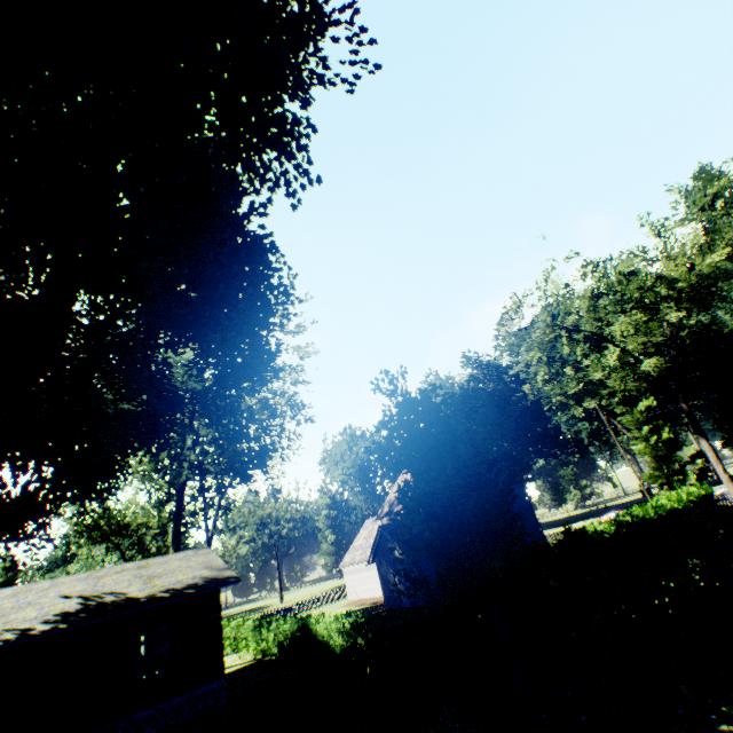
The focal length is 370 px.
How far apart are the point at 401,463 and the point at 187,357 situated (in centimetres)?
1446

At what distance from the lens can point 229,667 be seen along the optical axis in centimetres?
2308

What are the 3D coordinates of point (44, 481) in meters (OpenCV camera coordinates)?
(-11.09, 3.96, 12.60)

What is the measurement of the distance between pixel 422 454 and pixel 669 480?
53258 millimetres

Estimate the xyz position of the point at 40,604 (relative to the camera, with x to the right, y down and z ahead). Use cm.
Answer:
(-1307, 953, 1470)

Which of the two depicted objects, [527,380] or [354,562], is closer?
[354,562]

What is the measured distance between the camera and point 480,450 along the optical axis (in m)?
9.59

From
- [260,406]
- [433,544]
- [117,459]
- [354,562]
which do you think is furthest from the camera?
[354,562]

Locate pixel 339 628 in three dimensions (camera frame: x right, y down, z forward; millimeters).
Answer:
(-1189, 11559, 16188)

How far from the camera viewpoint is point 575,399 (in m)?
60.3

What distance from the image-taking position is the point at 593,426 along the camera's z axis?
61312mm

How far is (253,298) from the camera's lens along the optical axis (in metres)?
13.4

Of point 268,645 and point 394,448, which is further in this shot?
point 268,645

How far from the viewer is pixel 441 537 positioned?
9211 mm

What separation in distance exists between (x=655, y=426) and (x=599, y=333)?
2801 centimetres

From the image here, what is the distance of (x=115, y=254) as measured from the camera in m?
9.59

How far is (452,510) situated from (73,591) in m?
17.2

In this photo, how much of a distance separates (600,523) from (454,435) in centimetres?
1521

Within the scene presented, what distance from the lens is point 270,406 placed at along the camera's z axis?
3450 cm

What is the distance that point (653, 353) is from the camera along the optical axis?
5806cm

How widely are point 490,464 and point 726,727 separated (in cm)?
582

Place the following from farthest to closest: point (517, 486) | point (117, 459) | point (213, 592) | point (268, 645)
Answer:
point (517, 486)
point (268, 645)
point (117, 459)
point (213, 592)

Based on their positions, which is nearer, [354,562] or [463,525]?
[463,525]
